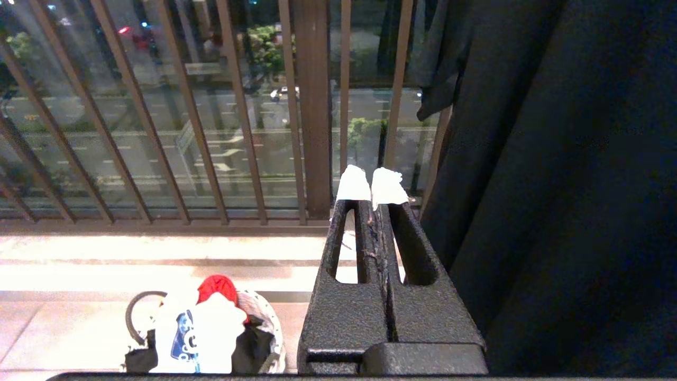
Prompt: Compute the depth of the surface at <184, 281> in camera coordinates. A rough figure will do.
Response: about 113 centimetres

